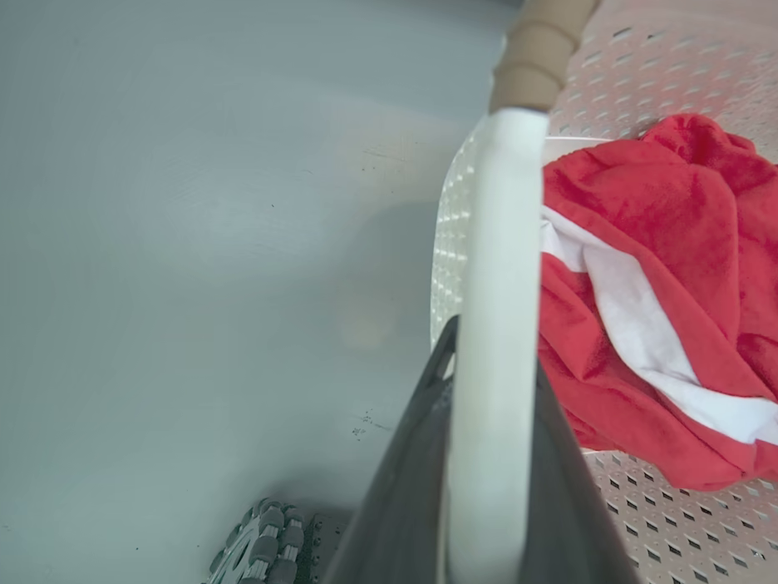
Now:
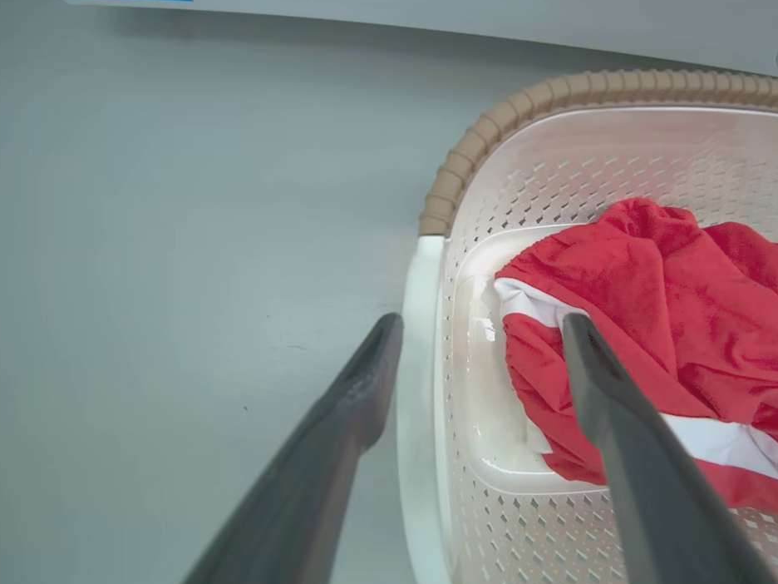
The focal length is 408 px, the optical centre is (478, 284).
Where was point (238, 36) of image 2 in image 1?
out of view
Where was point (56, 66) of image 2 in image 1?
out of view
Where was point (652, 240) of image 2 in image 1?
moved
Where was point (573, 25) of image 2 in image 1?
out of view
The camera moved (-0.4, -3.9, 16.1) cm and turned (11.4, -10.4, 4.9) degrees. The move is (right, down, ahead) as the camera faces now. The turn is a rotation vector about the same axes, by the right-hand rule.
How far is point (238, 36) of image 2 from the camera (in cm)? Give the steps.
Same point in image 1: out of view, so can't triangulate
Estimated depth ≈ 25.4 cm
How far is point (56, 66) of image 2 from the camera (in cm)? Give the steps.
Same point in image 1: out of view, so can't triangulate
Estimated depth ≈ 23.3 cm
